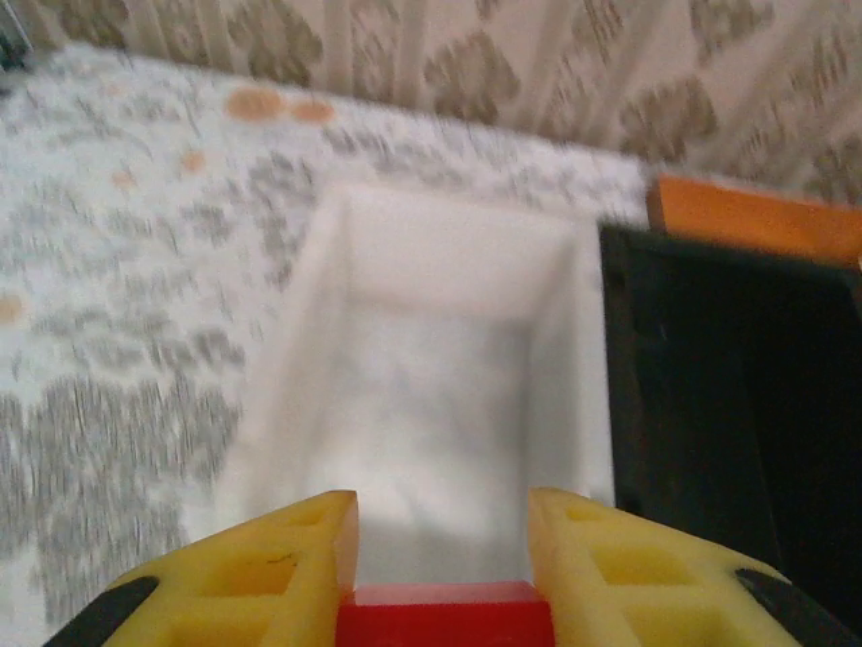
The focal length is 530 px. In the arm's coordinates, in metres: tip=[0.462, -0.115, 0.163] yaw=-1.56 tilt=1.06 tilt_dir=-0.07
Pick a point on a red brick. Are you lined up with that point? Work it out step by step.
Red brick: pixel (446, 618)
Going straight down, the gripper lands at: (395, 606)
Error right in the picture ≈ -0.002 m
Error up in the picture ≈ -0.017 m
Picture right, in the arm's axes = (cos(yaw), sin(yaw)) = (cos(-1.56), sin(-1.56)) = (0.011, -1.000)
Picture up, in the arm's axes = (-sin(yaw), cos(yaw)) = (1.000, 0.011)
Move = error right × picture right + error up × picture up = -0.002 × (0.011, -1.000) + (-0.017) × (1.000, 0.011) = (-0.017, 0.002) m
Goal = tip + move = (0.462, -0.115) + (-0.017, 0.002) = (0.445, -0.113) m
Distance to move = √((-0.017)² + 0.002²) = 0.017 m
Lined up (within 0.02 m)? 0.017 < 0.02, so yes
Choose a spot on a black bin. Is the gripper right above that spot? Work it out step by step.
Black bin: pixel (727, 405)
Going straight down, the gripper lands at: (395, 606)
Error right in the picture ≈ 0.171 m
Error up in the picture ≈ 0.093 m
Picture right, in the arm's axes = (cos(yaw), sin(yaw)) = (cos(-1.56), sin(-1.56)) = (0.011, -1.000)
Picture up, in the arm's axes = (-sin(yaw), cos(yaw)) = (1.000, 0.011)
Move = error right × picture right + error up × picture up = 0.171 × (0.011, -1.000) + 0.093 × (1.000, 0.011) = (0.095, -0.170) m
Goal = tip + move = (0.462, -0.115) + (0.095, -0.170) = (0.557, -0.285) m
Distance to move = √(0.095² + (-0.170)²) = 0.195 m
Lined up (within 0.02 m)? 0.195 ≥ 0.02, so no
